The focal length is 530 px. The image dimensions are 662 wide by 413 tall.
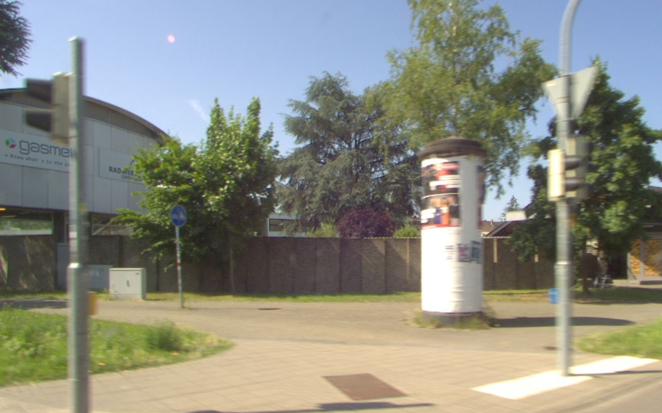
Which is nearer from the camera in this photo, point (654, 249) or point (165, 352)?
point (165, 352)

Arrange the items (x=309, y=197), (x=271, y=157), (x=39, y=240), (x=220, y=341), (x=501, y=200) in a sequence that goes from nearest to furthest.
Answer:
(x=220, y=341)
(x=501, y=200)
(x=271, y=157)
(x=39, y=240)
(x=309, y=197)

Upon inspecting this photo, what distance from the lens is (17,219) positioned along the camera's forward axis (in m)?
28.0

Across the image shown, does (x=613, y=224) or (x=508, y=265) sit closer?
(x=613, y=224)

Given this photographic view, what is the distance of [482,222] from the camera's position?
484 inches

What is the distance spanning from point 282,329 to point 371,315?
3.43m

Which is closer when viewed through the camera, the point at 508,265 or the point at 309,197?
the point at 508,265

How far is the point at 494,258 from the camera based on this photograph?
23.2 m

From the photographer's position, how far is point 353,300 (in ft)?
58.8

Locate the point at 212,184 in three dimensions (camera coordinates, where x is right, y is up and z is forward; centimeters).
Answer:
(-433, 76, 1998)

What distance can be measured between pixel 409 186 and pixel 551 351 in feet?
125

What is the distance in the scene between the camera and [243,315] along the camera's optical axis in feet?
45.4

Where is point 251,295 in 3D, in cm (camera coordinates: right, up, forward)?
(-297, -325, 1987)

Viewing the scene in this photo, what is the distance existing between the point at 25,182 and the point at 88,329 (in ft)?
83.1

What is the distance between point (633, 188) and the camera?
18.0 metres

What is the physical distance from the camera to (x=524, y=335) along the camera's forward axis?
1080cm

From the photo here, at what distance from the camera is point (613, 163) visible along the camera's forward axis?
1752 centimetres

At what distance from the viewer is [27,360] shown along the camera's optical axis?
6910 mm

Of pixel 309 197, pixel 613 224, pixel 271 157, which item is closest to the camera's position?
pixel 613 224

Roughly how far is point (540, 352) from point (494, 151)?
42.5 feet

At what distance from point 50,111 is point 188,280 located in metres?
19.2

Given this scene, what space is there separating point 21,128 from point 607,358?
27579 millimetres

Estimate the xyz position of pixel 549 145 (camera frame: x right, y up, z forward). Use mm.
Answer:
(8592, 2333, 20270)
